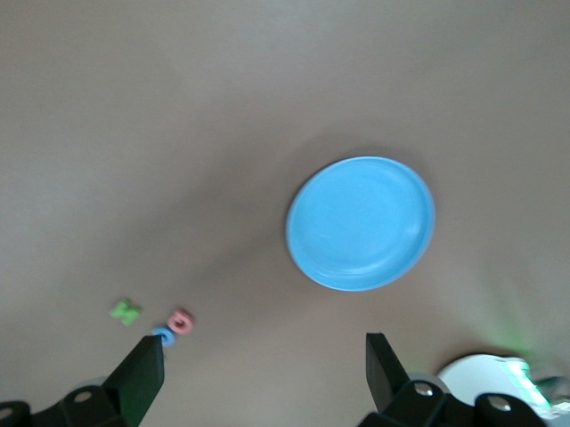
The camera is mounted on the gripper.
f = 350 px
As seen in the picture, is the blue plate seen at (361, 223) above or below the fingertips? Above.
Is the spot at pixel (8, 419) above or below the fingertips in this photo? Below.
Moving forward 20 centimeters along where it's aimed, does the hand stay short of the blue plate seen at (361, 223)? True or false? True.
